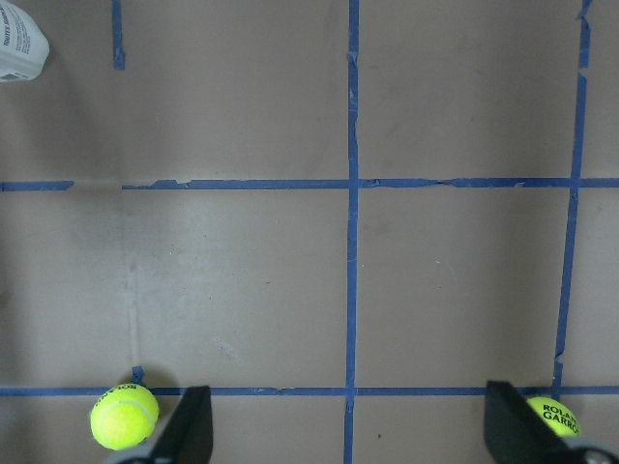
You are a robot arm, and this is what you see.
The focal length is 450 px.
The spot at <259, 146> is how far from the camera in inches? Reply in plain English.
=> Its depth is about 18.7 inches.
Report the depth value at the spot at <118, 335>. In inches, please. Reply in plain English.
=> About 20.0 inches from the camera.
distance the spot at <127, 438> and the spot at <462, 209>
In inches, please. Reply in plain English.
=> About 16.8 inches, straight-line.
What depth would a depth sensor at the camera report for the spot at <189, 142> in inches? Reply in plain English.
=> 18.7 inches from the camera.
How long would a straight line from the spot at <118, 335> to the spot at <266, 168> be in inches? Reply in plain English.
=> Close to 10.0 inches.
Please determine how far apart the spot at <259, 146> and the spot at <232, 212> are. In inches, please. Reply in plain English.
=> It comes to 3.0 inches.
